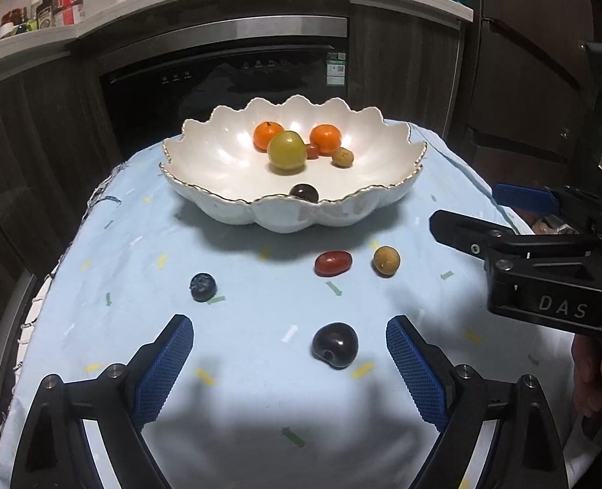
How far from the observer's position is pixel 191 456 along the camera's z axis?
102 mm

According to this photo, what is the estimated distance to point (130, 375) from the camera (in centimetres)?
6.2

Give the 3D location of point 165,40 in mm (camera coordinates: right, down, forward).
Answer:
(-283, -441, 370)

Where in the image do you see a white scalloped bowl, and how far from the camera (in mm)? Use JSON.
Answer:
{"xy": [224, 161], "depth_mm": 318}

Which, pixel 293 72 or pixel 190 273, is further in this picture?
pixel 293 72

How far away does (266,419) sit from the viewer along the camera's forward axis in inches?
4.91

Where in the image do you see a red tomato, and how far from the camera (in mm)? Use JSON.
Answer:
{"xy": [333, 263], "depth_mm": 200}

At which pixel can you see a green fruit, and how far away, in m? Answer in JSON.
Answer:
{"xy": [286, 151], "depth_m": 0.280}

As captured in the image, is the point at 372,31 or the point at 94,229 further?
the point at 372,31

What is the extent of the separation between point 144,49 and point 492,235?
25.94 inches

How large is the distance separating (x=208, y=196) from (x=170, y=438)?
16.4cm

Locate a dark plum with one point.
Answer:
(303, 191)

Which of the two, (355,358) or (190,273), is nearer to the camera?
(355,358)

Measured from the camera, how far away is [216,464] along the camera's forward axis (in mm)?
101

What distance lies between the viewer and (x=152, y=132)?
0.525 meters

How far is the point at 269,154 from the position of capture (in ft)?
0.945

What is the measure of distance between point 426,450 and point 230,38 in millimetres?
670

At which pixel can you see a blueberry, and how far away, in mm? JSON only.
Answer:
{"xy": [203, 286], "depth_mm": 183}

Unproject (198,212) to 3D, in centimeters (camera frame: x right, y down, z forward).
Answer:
(-10.9, -3.4, 26.1)

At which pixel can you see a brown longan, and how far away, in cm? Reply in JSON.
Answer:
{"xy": [386, 261], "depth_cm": 19.5}

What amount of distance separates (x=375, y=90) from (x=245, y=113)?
0.378 meters

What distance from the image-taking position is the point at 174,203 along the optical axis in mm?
273

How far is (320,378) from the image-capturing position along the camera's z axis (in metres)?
0.145
